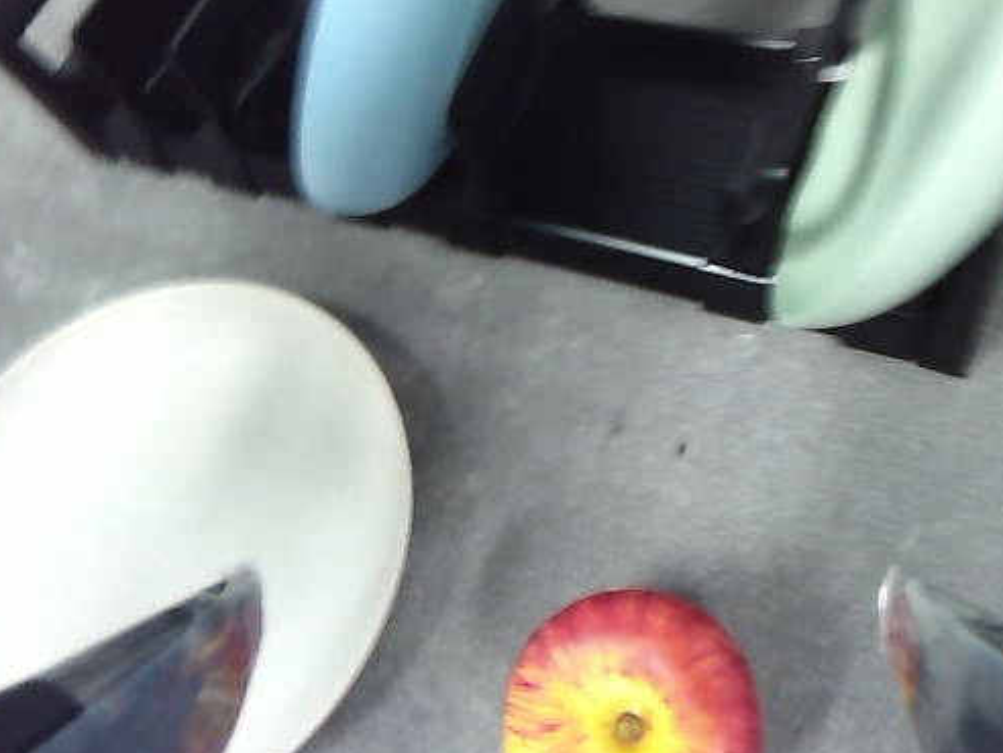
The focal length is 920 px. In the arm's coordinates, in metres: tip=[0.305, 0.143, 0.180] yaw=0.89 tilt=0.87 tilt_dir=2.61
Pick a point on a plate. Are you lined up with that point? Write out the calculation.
Plate: at (204, 429)
Going straight down, the gripper lands at: (646, 723)
Error right in the picture: about -0.171 m
Error up in the picture: about 0.119 m
Picture right, in the arm's axes = (cos(yaw), sin(yaw)) = (cos(0.89), sin(0.89)) = (0.629, 0.777)
Picture up, in the arm's axes = (-sin(yaw), cos(yaw)) = (-0.777, 0.629)
Move = error right * picture right + error up * picture up = -0.171 * (0.629, 0.777) + 0.119 * (-0.777, 0.629) = (-0.200, -0.058) m
New position = tip + move = (0.305, 0.143) + (-0.200, -0.058) = (0.105, 0.085) m
Length of the move = sqrt((-0.200)^2 + (-0.058)^2) = 0.208 m
Lined up (within 0.02 m)? 0.208 >= 0.02, so no
